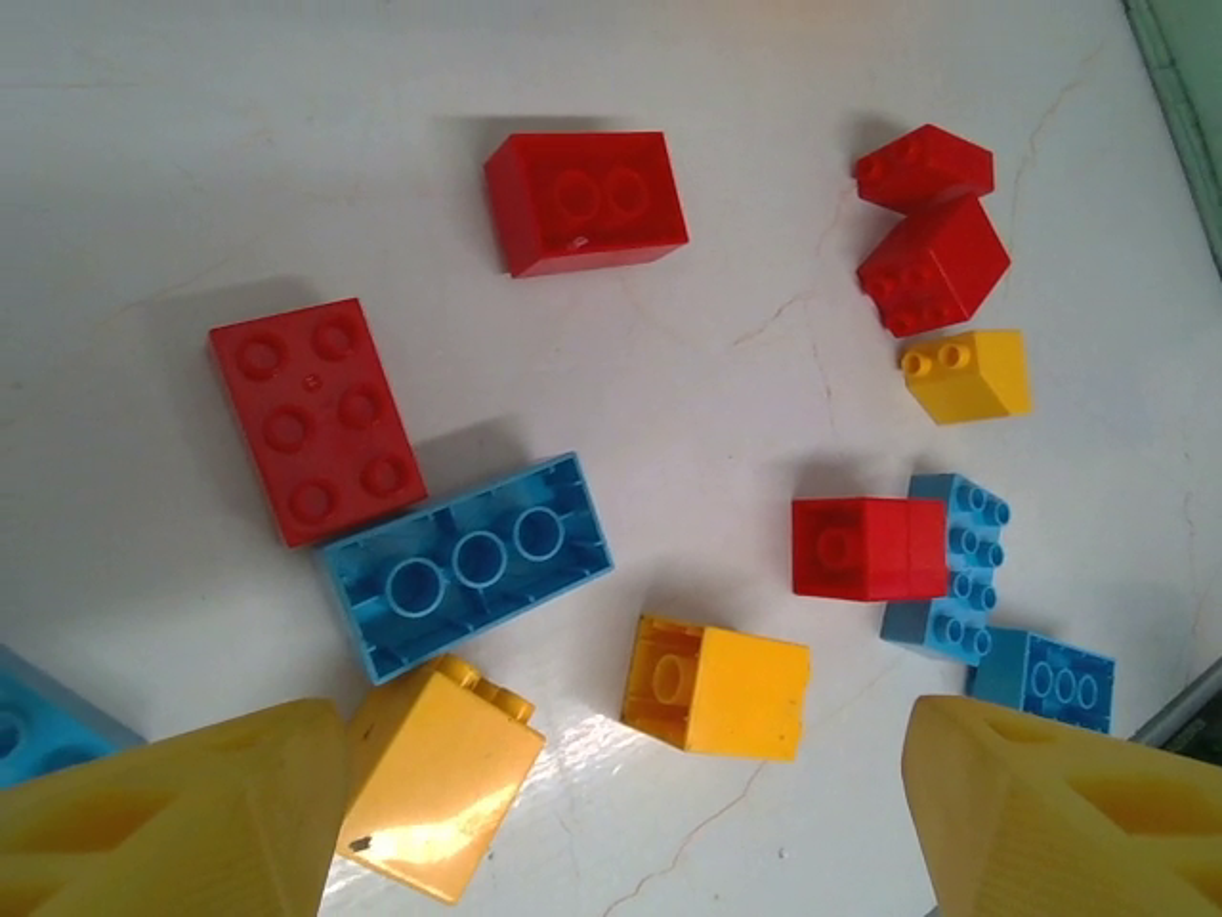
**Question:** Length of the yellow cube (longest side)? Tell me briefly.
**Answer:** Estimated 5.0 centimetres.

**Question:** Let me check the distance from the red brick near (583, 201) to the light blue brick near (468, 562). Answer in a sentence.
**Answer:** I get 9.7 centimetres.

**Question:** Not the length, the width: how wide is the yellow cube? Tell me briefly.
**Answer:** roughly 3.1 centimetres

